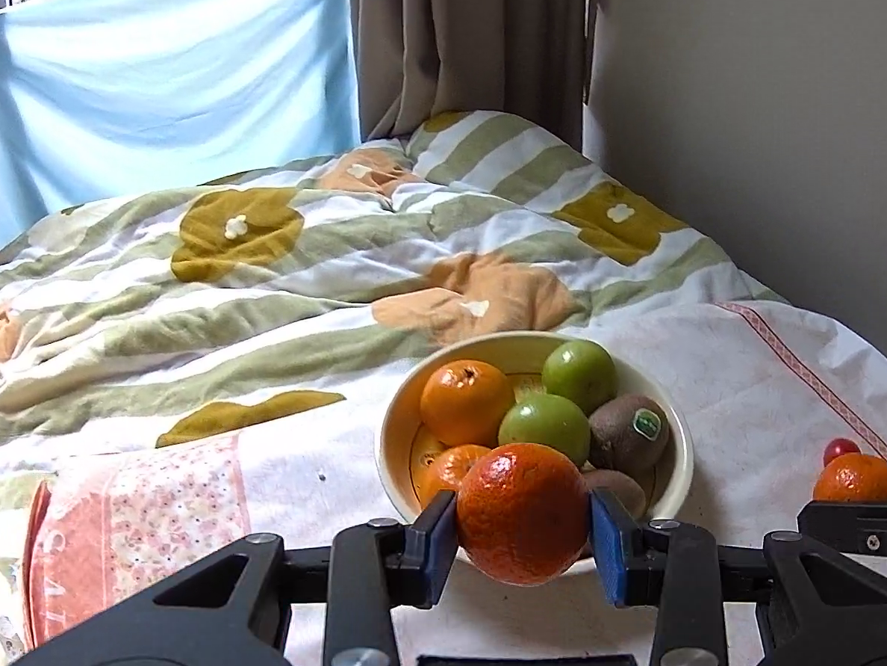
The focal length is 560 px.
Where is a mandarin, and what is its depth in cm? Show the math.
Pixel: (523, 499)
Endpoints: (522, 443), (522, 584)
Size in pixels = 584 − 443 = 141 px
True size ≈ 3.6 cm
Distance = focal length × true size ÷ size in pixels = 560 × 3.6 ÷ 141 = 14.3 cm
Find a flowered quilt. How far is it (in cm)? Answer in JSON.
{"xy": [183, 314], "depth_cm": 72.0}
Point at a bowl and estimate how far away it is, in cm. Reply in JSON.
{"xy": [407, 445], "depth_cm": 35.7}
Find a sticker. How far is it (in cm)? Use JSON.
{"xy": [647, 422], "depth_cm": 33.8}
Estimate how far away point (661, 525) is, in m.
0.11
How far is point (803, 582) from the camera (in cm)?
7.8
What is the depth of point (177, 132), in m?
1.14
